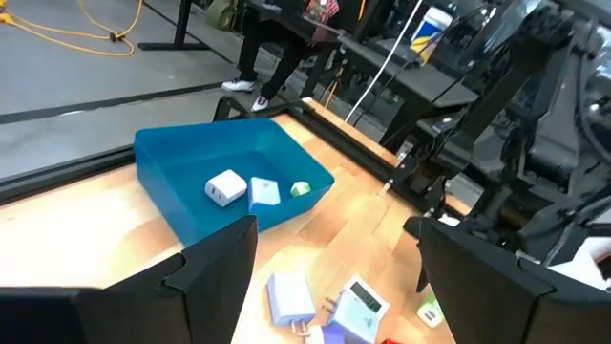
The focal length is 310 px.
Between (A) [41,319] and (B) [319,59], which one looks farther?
(B) [319,59]

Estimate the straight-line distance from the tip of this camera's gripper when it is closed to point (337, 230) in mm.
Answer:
426

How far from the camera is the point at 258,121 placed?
0.560 m

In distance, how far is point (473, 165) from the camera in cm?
93.2

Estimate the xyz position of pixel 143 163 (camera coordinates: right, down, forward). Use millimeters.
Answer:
(-212, -15, 396)

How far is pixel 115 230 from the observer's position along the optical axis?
0.359 m

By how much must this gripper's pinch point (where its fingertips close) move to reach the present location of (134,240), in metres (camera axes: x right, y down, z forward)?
(-0.215, 0.057, 0.251)

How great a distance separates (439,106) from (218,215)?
0.823 meters

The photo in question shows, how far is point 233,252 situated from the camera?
0.269 feet

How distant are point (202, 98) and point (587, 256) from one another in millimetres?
2442

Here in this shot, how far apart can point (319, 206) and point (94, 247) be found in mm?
337

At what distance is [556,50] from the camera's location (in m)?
0.449

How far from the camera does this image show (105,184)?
40.0 centimetres

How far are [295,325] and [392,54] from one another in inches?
42.15

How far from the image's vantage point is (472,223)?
0.427 metres

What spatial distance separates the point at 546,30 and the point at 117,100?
86.20 inches

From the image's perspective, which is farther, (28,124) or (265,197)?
(28,124)

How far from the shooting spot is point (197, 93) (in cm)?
246.2

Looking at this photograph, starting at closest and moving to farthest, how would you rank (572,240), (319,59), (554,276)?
(554,276) → (572,240) → (319,59)

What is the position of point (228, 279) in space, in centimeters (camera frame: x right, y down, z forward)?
(-2.1, 2.7, 8.0)

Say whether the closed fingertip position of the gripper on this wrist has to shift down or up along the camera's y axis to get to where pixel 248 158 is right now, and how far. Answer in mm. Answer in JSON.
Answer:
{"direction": "up", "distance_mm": 51}

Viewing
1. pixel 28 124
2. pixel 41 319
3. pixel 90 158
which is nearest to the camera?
pixel 41 319

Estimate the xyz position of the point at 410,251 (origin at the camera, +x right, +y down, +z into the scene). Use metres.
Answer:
(0.188, 0.140, 0.565)

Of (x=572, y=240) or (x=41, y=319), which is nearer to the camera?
(x=41, y=319)

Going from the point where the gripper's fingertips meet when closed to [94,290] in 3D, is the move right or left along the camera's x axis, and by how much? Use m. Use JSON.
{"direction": "left", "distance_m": 0.036}

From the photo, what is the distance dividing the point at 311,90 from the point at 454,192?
5.947 ft

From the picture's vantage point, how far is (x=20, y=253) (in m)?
0.299
